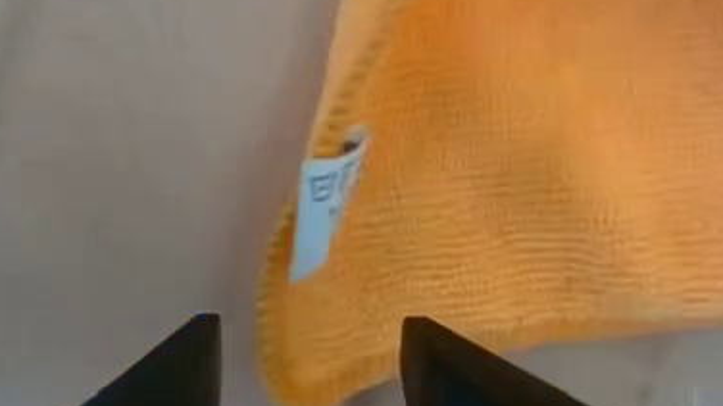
Does point (116, 74) appear closer to the camera than point (689, 20) in this picture? Yes.
How far from point (116, 74) is point (527, 287) (inches)? Leave out the unit. 3.5
What's the depth to point (231, 95) (inches)? Leave out the unit. 4.7
Quick one: depth of point (645, 104) (inches)? Leave out the unit. 5.4
